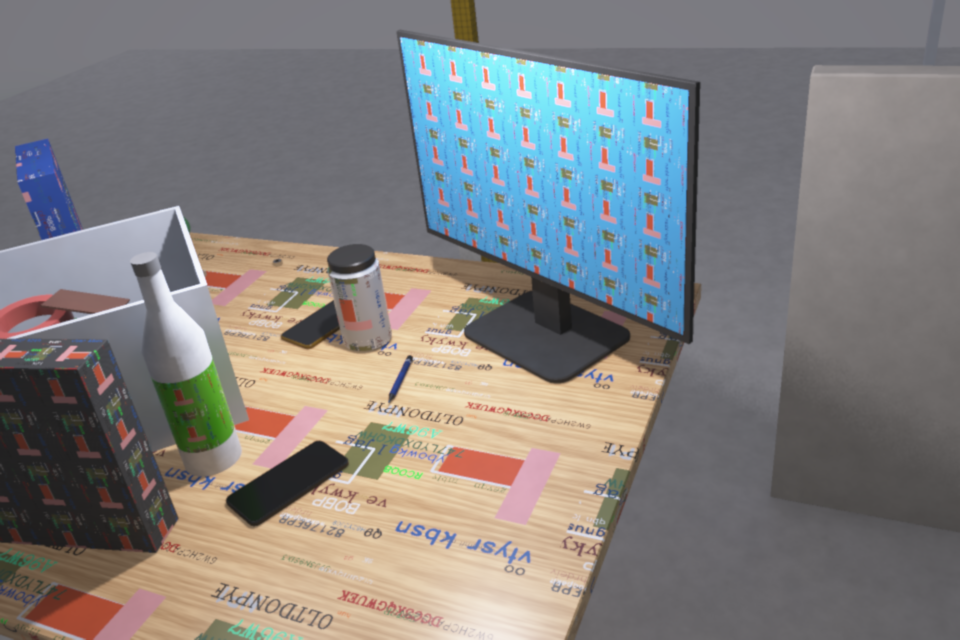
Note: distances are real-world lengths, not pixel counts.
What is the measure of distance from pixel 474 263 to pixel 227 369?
0.533 meters

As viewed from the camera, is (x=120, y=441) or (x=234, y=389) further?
(x=234, y=389)

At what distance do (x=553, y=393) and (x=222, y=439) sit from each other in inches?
17.49

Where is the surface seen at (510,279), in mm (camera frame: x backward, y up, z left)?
(-1474, 70, -53)

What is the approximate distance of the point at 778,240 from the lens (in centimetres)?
302.6

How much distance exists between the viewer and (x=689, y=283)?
1.031 metres

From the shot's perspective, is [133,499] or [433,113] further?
[433,113]

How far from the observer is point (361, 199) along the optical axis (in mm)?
3750

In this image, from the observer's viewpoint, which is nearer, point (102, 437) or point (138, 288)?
point (102, 437)

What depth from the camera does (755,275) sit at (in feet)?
9.307

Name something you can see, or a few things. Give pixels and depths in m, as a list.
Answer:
- phone (313, 328): 1.387 m
- tile (83, 302): 1.182 m

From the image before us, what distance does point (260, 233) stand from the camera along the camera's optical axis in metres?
3.554

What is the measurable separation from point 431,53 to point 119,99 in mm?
5094

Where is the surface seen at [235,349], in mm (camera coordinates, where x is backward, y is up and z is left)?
(-1373, -47, 393)

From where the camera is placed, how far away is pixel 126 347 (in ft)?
3.562

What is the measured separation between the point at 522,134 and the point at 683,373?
1430 mm

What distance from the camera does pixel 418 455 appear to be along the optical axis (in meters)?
1.102

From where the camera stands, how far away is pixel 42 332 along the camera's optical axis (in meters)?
1.035
